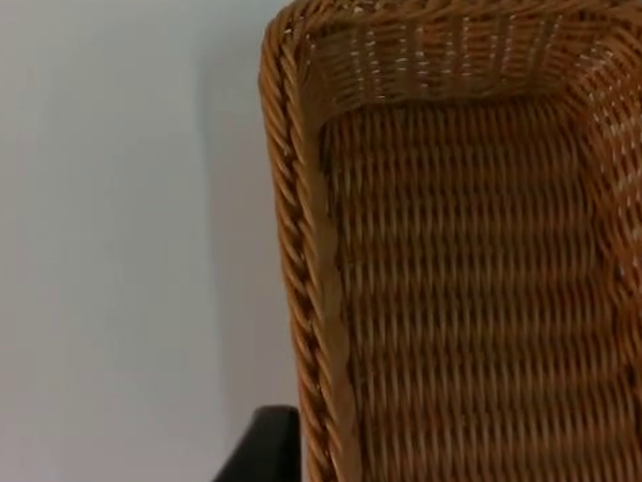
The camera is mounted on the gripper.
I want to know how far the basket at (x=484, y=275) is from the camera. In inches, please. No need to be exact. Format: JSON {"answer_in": 15}
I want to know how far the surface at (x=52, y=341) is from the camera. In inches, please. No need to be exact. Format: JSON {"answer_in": 14}
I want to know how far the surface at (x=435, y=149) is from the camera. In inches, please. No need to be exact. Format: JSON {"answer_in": 16}
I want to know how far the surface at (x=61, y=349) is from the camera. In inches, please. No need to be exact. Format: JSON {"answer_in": 14}
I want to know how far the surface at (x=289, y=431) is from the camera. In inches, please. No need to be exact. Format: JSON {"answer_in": 5}
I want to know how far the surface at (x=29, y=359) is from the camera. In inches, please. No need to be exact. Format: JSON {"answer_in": 14}
